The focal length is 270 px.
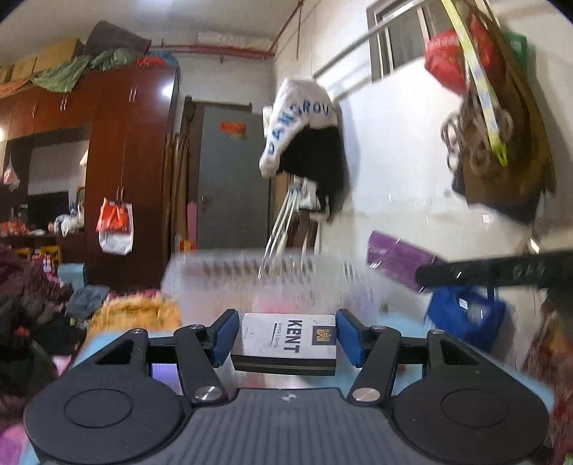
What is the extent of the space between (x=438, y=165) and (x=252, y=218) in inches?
84.59

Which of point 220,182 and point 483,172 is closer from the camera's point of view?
point 483,172

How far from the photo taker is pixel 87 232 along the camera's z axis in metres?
1.90

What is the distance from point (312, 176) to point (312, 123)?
1.026ft

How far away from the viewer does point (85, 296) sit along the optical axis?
107.7 centimetres

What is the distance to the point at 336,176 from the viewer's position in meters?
1.40

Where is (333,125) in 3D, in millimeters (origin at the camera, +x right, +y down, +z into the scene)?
(269, -748, 1408)

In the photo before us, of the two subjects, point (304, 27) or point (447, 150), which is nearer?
point (447, 150)

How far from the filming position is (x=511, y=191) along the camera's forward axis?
408mm

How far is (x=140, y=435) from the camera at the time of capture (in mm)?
42

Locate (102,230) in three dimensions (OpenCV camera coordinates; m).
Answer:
(-1.604, -0.204, 1.917)

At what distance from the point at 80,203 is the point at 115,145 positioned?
71.9cm

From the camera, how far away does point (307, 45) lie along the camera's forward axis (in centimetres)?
173.8

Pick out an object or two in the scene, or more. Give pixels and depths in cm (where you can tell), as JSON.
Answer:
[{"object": "clear slotted basket", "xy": [251, 268]}, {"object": "white cigarette pack", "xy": [288, 340], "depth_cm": 12.9}]

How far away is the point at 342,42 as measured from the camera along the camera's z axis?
1285mm

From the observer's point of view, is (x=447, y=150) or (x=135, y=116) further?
(x=135, y=116)

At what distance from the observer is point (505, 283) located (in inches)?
4.55

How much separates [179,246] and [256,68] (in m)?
2.28
